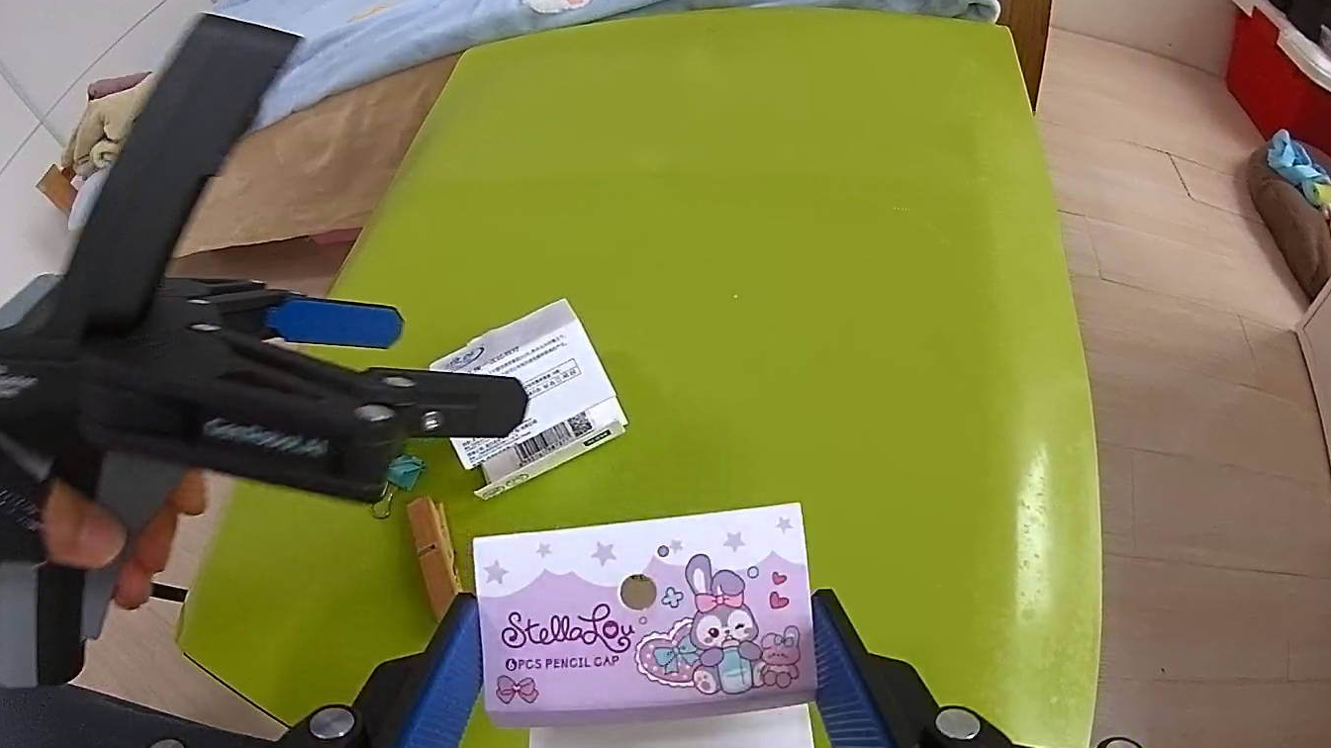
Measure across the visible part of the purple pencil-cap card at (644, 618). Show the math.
Actual size ≈ 3.7 cm
Endpoints: (634, 522), (655, 717)
Size in pixels = √((655 − 634)² + (717 − 522)²) = 196 px
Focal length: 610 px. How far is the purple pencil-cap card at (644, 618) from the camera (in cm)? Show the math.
Depth = focal length × actual size / size in pixels = 610 × 3.7 / 196 = 11.5 cm
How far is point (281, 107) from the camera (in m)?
0.619
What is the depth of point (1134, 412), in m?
0.559
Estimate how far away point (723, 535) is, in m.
0.112
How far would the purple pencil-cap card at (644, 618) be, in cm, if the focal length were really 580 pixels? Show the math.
Depth = focal length × actual size / size in pixels = 580 × 3.7 / 196 = 10.9 cm
